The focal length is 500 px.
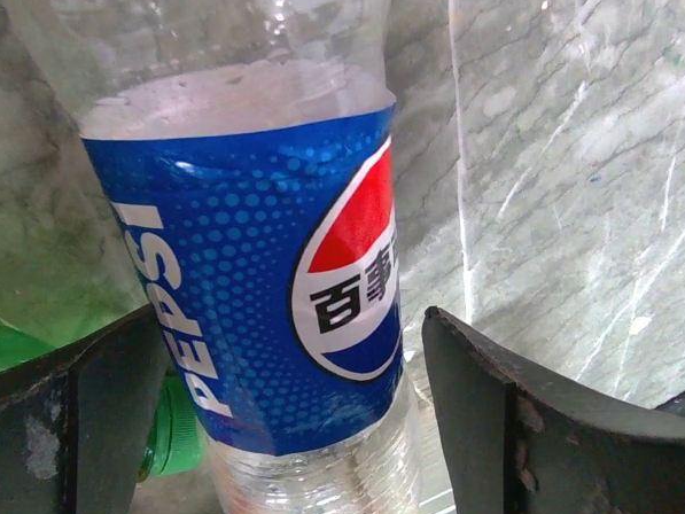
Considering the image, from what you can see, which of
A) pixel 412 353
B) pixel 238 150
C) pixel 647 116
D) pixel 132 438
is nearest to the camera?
pixel 238 150

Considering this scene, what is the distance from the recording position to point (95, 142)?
0.249 feet

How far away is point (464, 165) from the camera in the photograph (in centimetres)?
15.0

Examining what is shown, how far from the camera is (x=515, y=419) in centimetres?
8.3

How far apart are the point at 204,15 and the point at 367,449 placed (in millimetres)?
103

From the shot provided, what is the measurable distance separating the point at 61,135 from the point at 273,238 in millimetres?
74

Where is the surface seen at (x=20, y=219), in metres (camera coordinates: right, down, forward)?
(-0.084, -0.010, 0.124)

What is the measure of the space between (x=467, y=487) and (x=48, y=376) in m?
0.087

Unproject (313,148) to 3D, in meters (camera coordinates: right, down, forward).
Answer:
(-0.004, -0.016, 0.073)

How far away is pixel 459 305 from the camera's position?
0.183 metres

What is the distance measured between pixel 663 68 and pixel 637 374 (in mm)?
150

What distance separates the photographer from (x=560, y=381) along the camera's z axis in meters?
0.093

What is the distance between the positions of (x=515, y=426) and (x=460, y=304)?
102 millimetres

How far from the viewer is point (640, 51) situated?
144 mm

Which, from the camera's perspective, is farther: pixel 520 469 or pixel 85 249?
pixel 85 249

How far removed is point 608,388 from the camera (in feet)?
0.789

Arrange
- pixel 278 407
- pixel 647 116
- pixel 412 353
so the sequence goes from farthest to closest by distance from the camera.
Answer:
pixel 412 353 → pixel 647 116 → pixel 278 407

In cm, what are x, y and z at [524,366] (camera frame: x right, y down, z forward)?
(3.6, 2.2, 10.0)

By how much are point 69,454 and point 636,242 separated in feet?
0.631

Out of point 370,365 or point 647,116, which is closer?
point 370,365

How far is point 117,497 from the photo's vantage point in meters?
0.108

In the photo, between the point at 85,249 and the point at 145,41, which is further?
the point at 85,249

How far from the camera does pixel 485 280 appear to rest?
179mm
